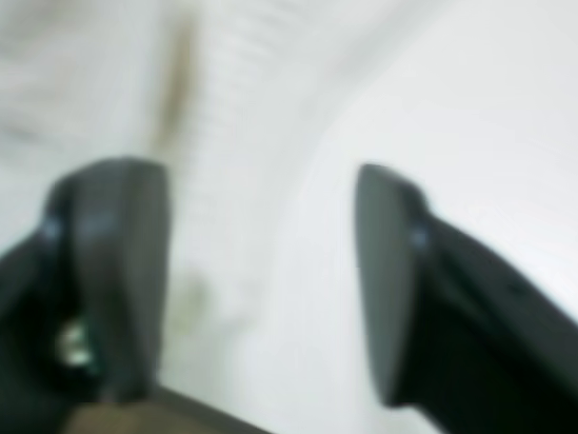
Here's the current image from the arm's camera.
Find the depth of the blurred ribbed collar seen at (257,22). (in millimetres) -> about 140 mm
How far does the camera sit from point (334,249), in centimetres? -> about 15.9 cm
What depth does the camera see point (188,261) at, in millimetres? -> about 155 mm
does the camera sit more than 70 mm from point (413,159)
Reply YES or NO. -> YES
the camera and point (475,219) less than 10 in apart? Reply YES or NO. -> YES
